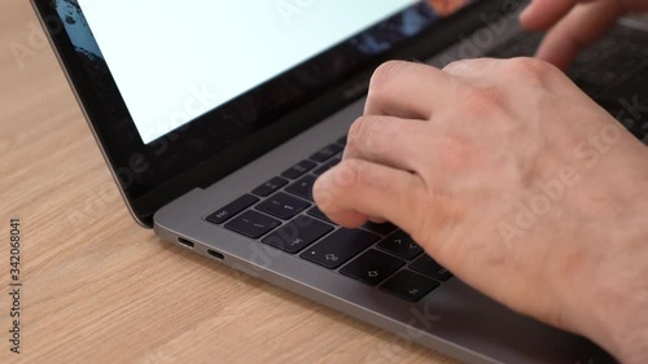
Question: Now determine: pixel (x=226, y=65) or pixel (x=618, y=143), which is farther from the camera? Reply in plain English.
Answer: Comparing pixel (x=226, y=65) with pixel (x=618, y=143), the object at greater depth is pixel (x=226, y=65).

Question: Estimate the distance between the camera and the keyboard key near (x=340, y=248). Reply in plain English.
Answer: The distance from the camera to the keyboard key near (x=340, y=248) is 689 mm.

Question: Give me the direct distance from the keyboard key near (x=340, y=248) to pixel (x=226, y=65). Reply in plain English.
Answer: Pixel (x=226, y=65) lies at a distance from the keyboard key near (x=340, y=248) of about 137 mm.

Question: i need the depth for the laptop keyboard near (x=325, y=238)
Reply in plain English.
Answer: Along the camera's viewing axis, the laptop keyboard near (x=325, y=238) is 695 mm out.

Question: please estimate depth for pixel (x=403, y=86)
Reply in plain English.
Answer: Pixel (x=403, y=86) is at a depth of 680 mm.

Question: How much distance separates the camera from pixel (x=262, y=299)? Reply in plain English.
Answer: Along the camera's viewing axis, pixel (x=262, y=299) is 681 mm out.

